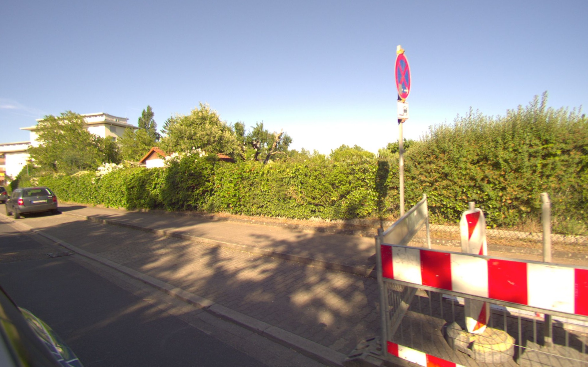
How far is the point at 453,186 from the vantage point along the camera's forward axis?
228 inches

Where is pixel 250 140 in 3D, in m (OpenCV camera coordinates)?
(-2.20, -2.29, 17.17)

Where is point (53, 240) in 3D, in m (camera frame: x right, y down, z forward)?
(-6.85, 1.65, 8.86)

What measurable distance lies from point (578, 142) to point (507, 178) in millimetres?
1021

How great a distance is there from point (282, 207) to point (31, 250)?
652 cm

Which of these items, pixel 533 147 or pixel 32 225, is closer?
pixel 533 147

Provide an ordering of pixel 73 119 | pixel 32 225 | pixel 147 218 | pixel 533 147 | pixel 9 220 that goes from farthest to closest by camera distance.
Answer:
pixel 73 119 > pixel 9 220 > pixel 32 225 > pixel 147 218 > pixel 533 147

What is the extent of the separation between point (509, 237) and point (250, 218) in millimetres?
6393

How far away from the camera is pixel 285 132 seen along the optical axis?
2136 cm

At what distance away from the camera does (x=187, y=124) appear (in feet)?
47.2

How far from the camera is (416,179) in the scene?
619 centimetres

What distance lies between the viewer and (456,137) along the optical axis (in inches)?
222

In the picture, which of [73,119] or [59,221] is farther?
[73,119]

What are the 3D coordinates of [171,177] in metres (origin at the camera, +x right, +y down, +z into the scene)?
(-4.54, -0.19, 11.71)

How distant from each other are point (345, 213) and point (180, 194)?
7158 mm

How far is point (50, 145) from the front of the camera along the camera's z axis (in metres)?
58.2

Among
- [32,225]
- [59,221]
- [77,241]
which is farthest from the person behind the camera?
[59,221]

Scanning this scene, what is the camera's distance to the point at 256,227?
8.46 m

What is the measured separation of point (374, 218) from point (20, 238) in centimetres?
1047

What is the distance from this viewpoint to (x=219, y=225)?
8924 mm

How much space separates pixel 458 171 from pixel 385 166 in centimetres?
142

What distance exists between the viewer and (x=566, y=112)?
4818 mm

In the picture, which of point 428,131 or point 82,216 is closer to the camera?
point 428,131
